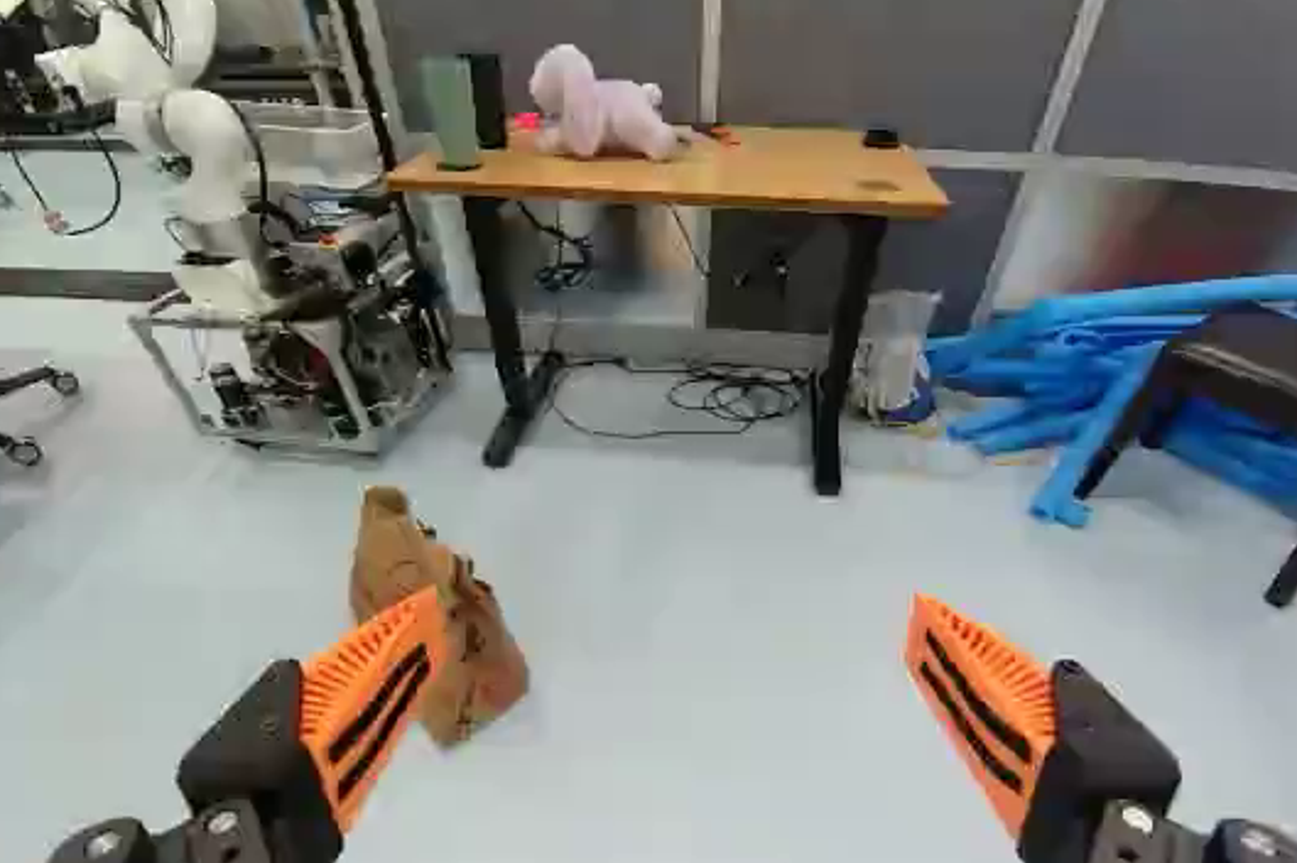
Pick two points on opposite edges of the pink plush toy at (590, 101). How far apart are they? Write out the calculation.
True span ≈ 24.9 cm
Endpoints: (534, 98), (659, 105)
Apparent span = √((659 − 534)² + (105 − 98)²) = 125 px
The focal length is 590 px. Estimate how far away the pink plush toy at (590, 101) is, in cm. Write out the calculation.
Distance = focal length × true span / apparent span = 590 × 24.9 / 125 = 117.5 cm
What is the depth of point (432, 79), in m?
1.033
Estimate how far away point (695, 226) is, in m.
1.675
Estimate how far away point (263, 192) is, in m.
1.196
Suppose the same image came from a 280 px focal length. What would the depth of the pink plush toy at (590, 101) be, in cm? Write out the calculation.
Distance = focal length × true span / apparent span = 280 × 24.9 / 125 = 55.8 cm
